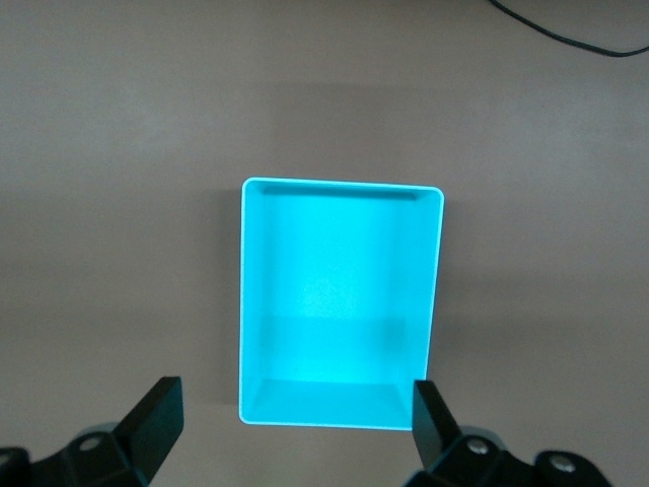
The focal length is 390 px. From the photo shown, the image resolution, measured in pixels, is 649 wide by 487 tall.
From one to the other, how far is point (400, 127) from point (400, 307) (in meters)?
0.244

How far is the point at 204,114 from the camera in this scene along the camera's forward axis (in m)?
0.506

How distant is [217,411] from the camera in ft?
1.894

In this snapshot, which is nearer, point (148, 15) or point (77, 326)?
point (148, 15)

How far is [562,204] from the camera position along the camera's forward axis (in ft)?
1.723

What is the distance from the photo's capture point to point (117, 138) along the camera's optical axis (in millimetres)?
512

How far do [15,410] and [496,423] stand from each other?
0.712m

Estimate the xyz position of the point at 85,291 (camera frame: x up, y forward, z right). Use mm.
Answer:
(-65, 546, -339)

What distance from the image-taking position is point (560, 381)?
22.34 inches

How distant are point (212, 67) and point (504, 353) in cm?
55.8

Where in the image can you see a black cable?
(570, 42)

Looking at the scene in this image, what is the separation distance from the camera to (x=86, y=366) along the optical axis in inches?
22.22

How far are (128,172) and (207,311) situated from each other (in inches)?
8.48

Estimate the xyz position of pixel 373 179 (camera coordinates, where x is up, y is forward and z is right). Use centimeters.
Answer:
(8.8, 52.2, 6.2)

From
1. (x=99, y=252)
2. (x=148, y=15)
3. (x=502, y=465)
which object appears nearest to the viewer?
(x=502, y=465)

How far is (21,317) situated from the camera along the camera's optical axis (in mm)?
552

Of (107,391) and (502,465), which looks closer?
(502,465)

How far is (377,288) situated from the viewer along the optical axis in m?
0.545
